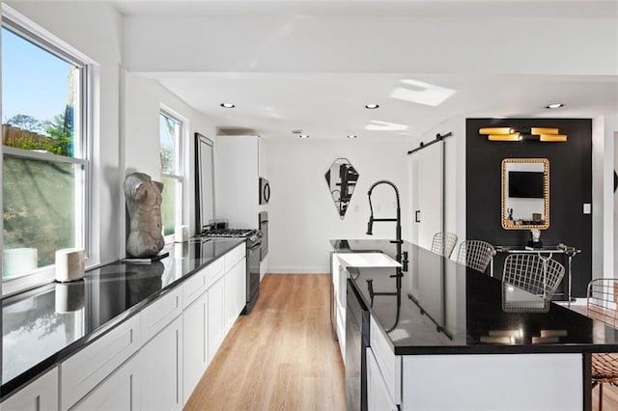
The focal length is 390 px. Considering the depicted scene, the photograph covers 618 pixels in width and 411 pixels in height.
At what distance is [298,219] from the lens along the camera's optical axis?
7133mm

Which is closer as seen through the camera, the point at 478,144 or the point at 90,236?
the point at 90,236

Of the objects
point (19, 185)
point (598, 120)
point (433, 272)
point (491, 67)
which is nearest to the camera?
point (19, 185)

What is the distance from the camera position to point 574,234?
518 centimetres

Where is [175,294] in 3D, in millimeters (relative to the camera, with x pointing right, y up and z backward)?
(-725, -484, -2135)

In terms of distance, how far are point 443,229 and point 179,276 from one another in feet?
13.7

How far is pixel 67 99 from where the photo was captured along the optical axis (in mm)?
2299

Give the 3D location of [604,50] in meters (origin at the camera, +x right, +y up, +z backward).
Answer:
(2.04, 1.07, -2.72)

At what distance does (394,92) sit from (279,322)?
8.70 ft

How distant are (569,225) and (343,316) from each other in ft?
12.7

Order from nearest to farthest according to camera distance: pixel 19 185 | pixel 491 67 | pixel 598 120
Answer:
pixel 19 185
pixel 491 67
pixel 598 120

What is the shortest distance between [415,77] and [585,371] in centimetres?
219

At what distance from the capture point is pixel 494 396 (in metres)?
1.15

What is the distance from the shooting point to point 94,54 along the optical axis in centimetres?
245

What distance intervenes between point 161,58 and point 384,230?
17.4 feet

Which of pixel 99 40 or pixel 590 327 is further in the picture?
pixel 99 40

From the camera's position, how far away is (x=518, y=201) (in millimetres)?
5129

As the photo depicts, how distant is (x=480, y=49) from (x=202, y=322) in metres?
2.71

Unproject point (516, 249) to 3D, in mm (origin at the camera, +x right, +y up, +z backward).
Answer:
(2580, -547, -4906)

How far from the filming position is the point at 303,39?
2.75m

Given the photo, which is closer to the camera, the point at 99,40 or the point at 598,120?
the point at 99,40

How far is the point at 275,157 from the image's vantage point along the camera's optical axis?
7113 millimetres

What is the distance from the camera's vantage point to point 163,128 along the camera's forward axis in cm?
397
